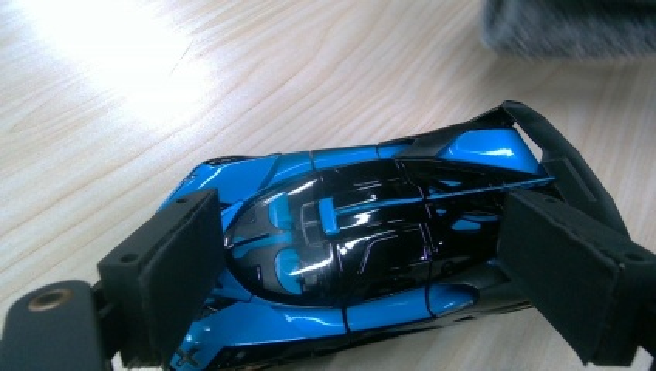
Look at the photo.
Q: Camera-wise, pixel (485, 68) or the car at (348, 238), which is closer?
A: The car at (348, 238)
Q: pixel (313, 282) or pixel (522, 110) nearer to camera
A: Pixel (313, 282)
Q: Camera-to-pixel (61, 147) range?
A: 5.7 inches
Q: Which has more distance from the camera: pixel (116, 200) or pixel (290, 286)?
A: Pixel (116, 200)
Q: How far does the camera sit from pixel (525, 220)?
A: 3.1 inches
